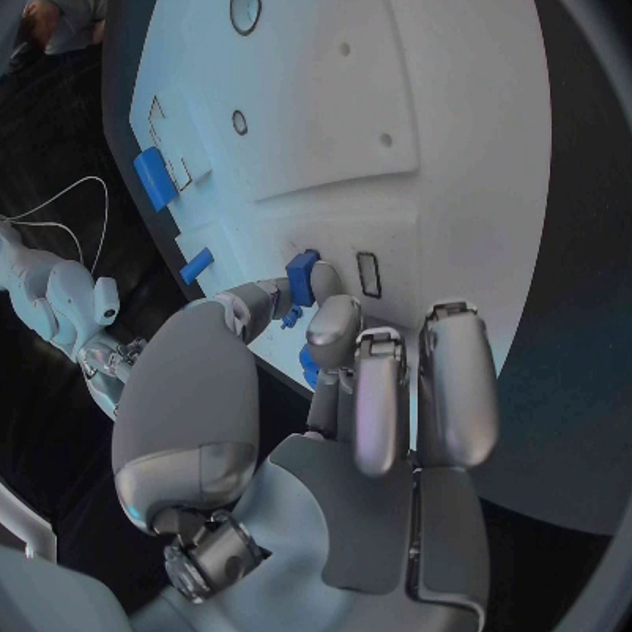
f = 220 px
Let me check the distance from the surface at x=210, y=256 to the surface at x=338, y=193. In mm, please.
167 mm
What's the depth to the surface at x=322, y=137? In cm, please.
8.2 cm
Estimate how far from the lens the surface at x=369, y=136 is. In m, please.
0.072 m
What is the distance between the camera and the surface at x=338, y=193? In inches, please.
3.9 in
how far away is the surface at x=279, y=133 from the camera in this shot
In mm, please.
91 mm
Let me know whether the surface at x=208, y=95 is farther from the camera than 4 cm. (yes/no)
yes
